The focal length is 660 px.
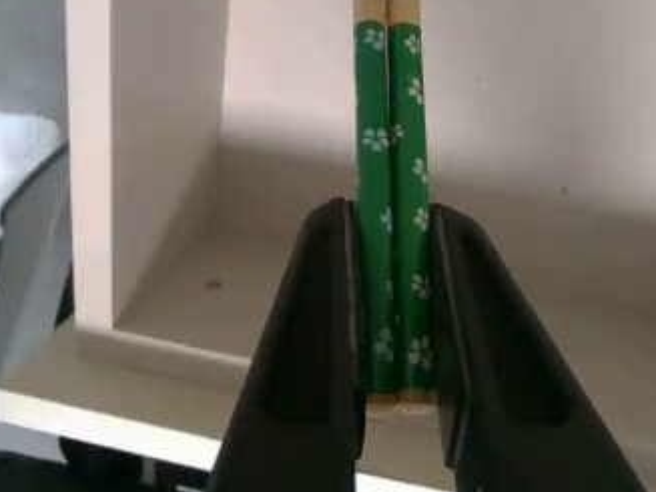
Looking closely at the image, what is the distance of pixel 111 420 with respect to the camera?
0.266 metres

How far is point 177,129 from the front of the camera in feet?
1.033

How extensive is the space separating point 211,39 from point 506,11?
152 millimetres

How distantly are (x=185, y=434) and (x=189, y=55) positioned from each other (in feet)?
0.564

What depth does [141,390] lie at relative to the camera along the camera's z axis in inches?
11.05

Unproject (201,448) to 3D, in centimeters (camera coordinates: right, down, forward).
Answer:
(-5.0, 8.1, 26.4)

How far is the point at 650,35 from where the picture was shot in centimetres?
32.9

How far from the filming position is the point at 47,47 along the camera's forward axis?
0.736 metres

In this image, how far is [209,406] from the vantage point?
0.281 metres

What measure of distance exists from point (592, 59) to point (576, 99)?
2.2 centimetres

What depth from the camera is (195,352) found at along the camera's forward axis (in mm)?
292

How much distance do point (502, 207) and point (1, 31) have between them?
632 millimetres

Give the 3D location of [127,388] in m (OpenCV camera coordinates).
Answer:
(-0.085, 0.060, 0.281)

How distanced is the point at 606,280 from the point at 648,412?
10.8 cm

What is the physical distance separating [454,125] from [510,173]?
0.042 metres

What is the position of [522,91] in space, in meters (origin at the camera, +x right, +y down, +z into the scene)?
(0.105, -0.084, 0.352)

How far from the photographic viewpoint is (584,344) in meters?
0.342

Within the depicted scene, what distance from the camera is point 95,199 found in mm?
263
